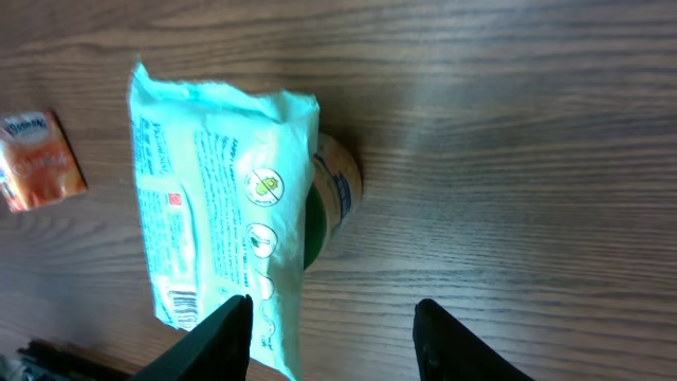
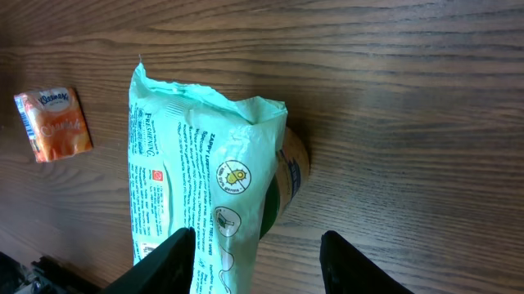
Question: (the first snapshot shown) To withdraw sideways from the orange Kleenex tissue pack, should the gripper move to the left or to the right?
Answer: right

